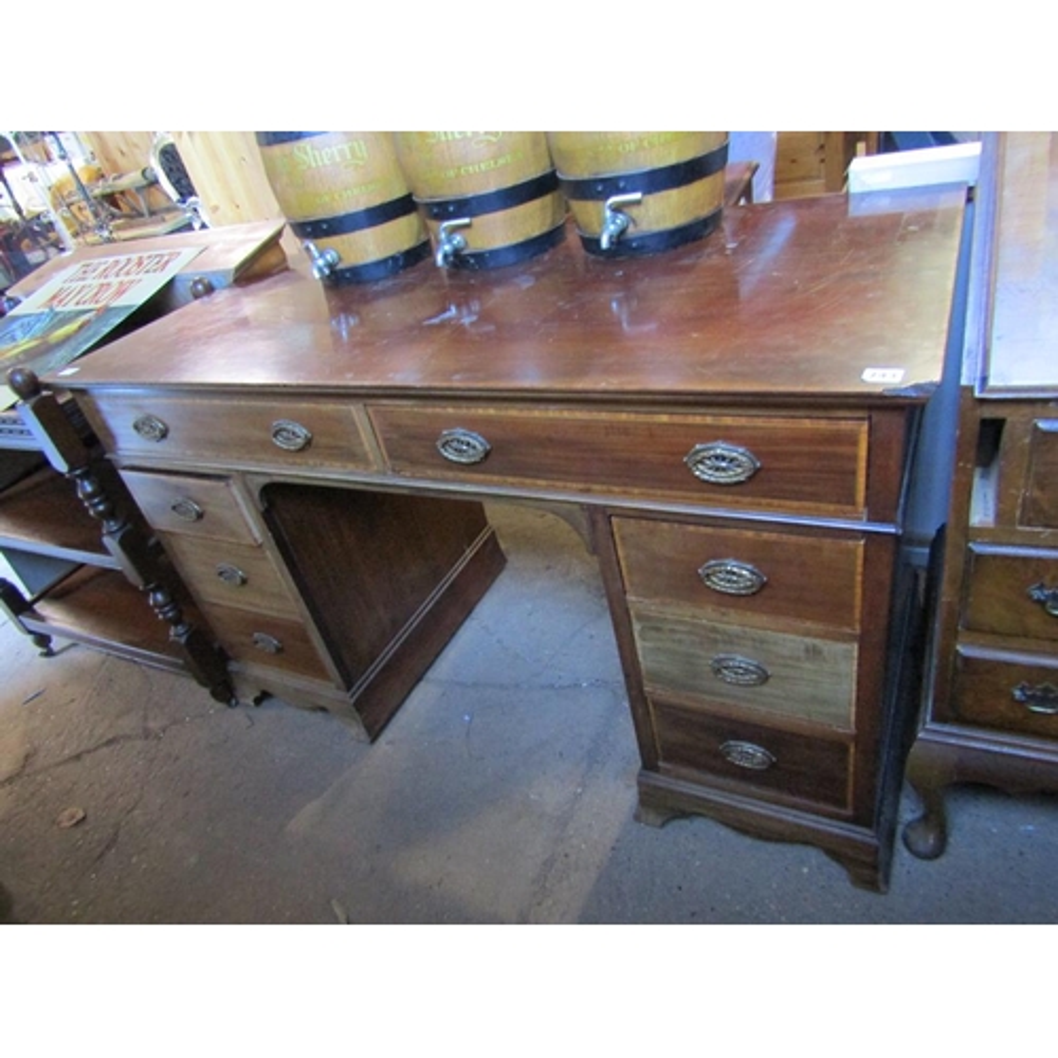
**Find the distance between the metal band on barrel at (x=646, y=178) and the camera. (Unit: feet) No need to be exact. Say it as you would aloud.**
five feet

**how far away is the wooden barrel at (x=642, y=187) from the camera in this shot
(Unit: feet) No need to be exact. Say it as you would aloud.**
five feet

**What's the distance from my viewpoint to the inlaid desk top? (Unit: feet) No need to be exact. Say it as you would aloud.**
four feet

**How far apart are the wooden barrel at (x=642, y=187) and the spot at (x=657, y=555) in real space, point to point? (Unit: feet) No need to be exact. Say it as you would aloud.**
two feet

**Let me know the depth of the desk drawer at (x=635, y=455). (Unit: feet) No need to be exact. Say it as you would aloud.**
four feet

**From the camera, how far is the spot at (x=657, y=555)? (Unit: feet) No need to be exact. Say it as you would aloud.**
four feet

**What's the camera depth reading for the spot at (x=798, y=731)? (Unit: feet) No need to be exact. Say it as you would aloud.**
five feet

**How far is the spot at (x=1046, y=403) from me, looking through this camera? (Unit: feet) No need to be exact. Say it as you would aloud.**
four feet

